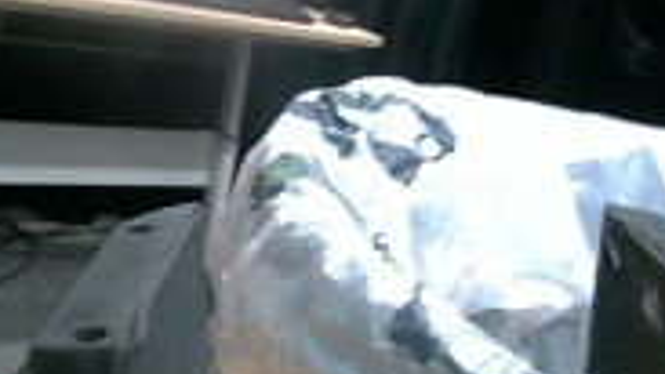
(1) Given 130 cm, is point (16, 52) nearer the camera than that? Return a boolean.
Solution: False
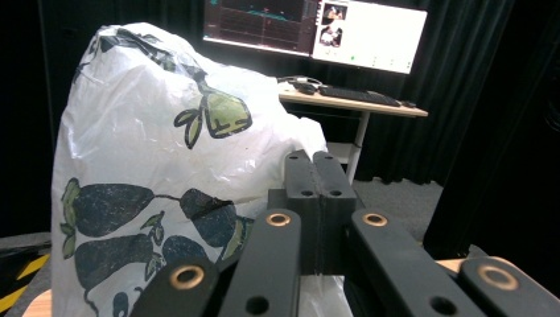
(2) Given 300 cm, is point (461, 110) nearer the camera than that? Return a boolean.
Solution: True
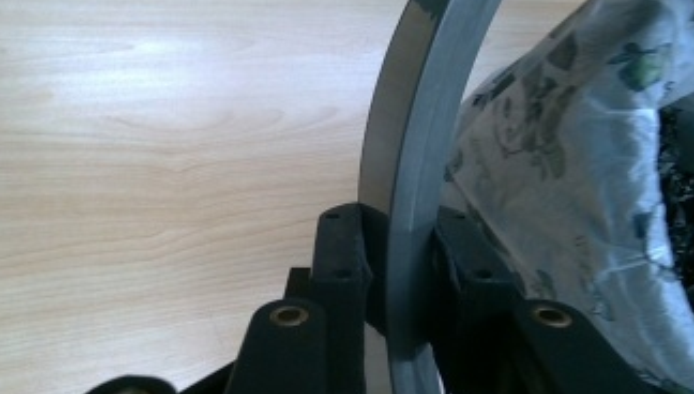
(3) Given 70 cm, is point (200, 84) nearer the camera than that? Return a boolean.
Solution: True
